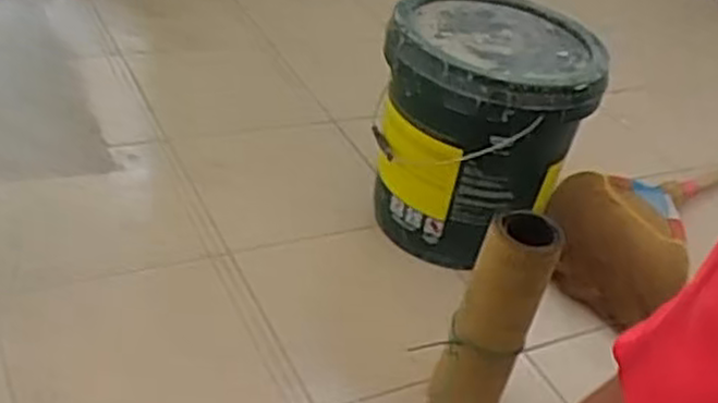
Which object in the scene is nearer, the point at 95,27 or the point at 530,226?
the point at 530,226

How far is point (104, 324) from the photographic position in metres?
1.080

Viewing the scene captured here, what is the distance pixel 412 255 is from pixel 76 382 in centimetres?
51.8

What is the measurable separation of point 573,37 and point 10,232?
0.859m

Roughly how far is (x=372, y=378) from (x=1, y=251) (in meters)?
0.530

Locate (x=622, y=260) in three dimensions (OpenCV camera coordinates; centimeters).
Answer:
(41.3, 9.3, 126.8)

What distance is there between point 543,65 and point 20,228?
2.533 feet

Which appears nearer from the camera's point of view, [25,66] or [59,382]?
[59,382]

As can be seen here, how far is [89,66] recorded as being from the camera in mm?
1691

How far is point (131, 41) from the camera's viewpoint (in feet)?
5.891

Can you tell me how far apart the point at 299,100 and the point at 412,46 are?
2.029 ft

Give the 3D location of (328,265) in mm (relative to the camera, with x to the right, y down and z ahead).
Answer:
(-45, 95, 1237)

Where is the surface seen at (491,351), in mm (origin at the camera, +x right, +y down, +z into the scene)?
(148, 167, 912)

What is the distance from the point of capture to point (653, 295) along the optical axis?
123.4 centimetres

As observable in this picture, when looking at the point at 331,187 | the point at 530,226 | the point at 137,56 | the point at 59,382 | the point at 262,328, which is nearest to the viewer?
the point at 530,226

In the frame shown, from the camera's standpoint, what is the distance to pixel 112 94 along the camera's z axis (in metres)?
1.600

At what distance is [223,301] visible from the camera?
1.141m

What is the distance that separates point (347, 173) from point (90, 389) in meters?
0.620

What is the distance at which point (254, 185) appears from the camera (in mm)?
1395

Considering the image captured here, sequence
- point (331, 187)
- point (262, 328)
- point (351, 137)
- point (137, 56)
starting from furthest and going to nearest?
1. point (137, 56)
2. point (351, 137)
3. point (331, 187)
4. point (262, 328)

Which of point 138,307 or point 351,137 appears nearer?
point 138,307

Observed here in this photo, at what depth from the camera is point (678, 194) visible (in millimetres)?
1491

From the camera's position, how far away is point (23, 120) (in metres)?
1.451
